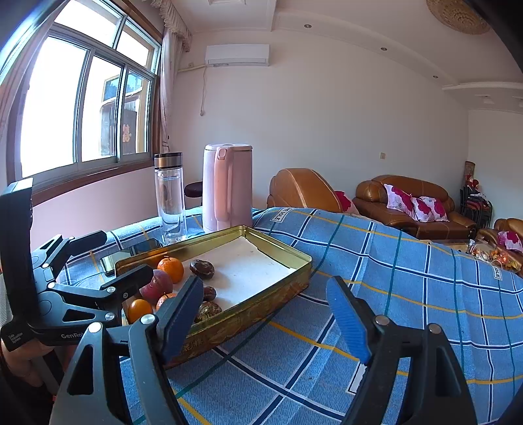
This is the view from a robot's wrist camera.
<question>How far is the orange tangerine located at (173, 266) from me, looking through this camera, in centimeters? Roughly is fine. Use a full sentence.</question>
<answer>In camera coordinates, the orange tangerine located at (173, 266) has a depth of 30 centimetres.</answer>
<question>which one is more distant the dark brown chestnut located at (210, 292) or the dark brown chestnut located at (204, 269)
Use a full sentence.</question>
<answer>Ranking the dark brown chestnut located at (210, 292) and the dark brown chestnut located at (204, 269) by depth, the farther comes out as the dark brown chestnut located at (204, 269).</answer>
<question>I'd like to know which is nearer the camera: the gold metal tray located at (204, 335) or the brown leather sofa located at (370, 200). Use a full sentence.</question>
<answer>Of the two, the gold metal tray located at (204, 335) and the brown leather sofa located at (370, 200), the one nearest the camera is the gold metal tray.</answer>
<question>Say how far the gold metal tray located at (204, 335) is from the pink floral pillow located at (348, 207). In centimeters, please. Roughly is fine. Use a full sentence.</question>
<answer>Between the gold metal tray located at (204, 335) and the pink floral pillow located at (348, 207), the distance is 197 centimetres.</answer>
